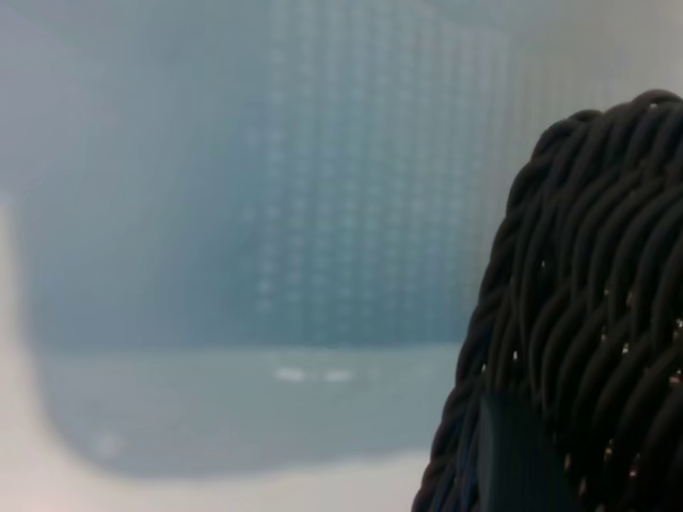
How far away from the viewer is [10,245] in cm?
17.5

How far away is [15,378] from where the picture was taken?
18.3 cm

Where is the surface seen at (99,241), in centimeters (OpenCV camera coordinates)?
(-8.4, 0.0, 18.8)

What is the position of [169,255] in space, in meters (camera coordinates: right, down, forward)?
(-0.065, 0.005, 0.201)

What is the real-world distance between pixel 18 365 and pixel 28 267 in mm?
33

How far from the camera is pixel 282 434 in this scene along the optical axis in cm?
23.6

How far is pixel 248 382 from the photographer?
225 mm

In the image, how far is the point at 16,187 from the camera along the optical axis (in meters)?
0.174

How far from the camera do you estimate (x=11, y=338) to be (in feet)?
0.591

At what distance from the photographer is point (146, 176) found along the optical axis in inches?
7.63

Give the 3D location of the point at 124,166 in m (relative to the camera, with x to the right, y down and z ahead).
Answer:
(-0.077, -0.026, 0.190)

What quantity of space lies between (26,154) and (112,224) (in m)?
0.033

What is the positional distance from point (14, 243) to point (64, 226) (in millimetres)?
15

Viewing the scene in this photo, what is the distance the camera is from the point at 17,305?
0.588 ft

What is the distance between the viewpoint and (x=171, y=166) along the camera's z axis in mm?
198
